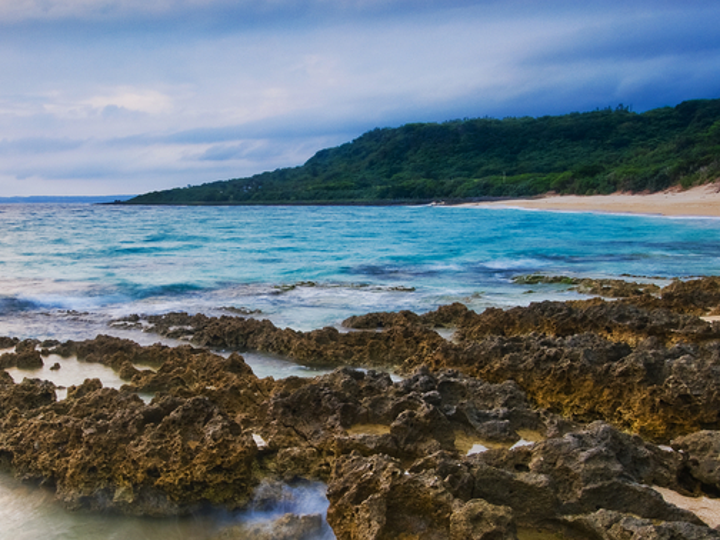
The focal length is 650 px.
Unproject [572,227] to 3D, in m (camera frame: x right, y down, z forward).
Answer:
(13.15, -2.57, 44.55)

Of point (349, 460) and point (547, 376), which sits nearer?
point (349, 460)

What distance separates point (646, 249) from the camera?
28286 mm

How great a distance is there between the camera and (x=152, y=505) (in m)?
4.88

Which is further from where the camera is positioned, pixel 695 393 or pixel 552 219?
pixel 552 219

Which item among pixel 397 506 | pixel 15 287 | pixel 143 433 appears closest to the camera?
pixel 397 506

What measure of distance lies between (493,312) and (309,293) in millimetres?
7313

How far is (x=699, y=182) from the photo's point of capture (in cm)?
6516

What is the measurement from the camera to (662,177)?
71459mm

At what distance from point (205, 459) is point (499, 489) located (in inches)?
86.3

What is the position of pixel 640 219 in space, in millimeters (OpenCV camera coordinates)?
(19001, -3376, 49198)

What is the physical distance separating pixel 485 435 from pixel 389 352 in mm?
3272

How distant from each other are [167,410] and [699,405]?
4.64 meters

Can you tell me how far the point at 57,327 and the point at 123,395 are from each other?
7.88 meters

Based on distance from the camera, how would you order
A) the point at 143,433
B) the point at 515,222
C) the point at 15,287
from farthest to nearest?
the point at 515,222 > the point at 15,287 > the point at 143,433

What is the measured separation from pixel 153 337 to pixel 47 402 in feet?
16.3

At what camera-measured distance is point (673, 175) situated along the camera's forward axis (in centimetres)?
7076

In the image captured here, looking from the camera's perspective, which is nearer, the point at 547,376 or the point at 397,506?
the point at 397,506

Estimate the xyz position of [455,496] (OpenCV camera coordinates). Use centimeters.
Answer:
(56, 140, 411)

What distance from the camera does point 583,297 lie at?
50.0 feet

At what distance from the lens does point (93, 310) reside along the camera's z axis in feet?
49.7

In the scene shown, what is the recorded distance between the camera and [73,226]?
201 feet

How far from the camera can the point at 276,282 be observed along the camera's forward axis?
20219 millimetres
